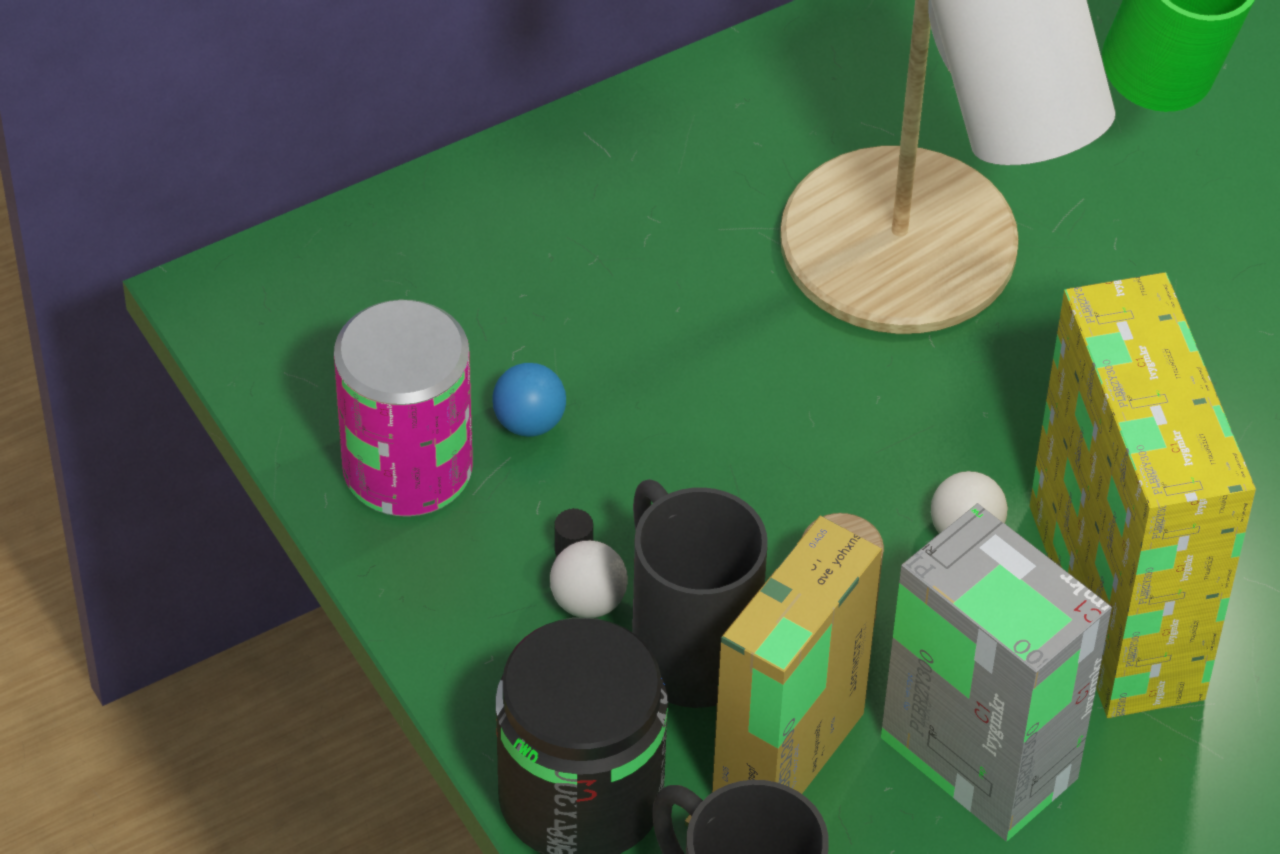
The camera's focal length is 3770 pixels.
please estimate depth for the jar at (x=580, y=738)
1.91 metres
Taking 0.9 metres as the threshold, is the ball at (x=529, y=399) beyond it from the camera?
yep
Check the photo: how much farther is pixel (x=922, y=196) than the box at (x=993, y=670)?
0.36 metres
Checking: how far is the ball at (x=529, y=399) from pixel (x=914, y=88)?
0.28 metres
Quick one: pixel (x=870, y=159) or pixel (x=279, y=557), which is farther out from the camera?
pixel (x=279, y=557)
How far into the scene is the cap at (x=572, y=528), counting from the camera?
2.10 metres
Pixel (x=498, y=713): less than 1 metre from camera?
nope
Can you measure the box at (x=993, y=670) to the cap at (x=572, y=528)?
0.29 metres
